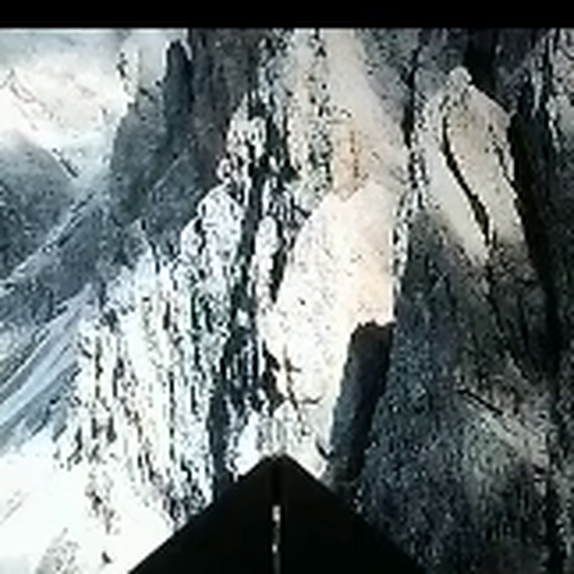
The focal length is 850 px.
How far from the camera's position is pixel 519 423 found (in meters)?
0.457

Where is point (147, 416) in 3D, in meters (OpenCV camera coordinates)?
(-0.072, 0.066, 0.431)

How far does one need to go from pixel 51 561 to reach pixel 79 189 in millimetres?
193

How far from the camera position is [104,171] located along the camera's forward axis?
0.449 meters

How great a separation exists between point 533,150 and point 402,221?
85 mm

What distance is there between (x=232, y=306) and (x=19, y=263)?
0.365 feet

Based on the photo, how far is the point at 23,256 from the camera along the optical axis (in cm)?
43.8

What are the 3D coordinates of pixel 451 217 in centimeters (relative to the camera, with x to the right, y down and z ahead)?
(8.9, -3.7, 46.7)

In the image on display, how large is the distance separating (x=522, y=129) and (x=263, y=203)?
0.150 meters

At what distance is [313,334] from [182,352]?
69 millimetres

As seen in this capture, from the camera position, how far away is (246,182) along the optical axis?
1.499 feet

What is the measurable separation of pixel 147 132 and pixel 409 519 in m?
0.249

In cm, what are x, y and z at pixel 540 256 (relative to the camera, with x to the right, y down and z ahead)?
(13.8, -1.6, 47.1)

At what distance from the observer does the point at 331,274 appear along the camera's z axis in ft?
1.489

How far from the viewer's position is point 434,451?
449 millimetres

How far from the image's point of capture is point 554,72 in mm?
485

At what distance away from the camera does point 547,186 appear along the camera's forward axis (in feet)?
1.562

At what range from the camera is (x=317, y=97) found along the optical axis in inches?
18.34
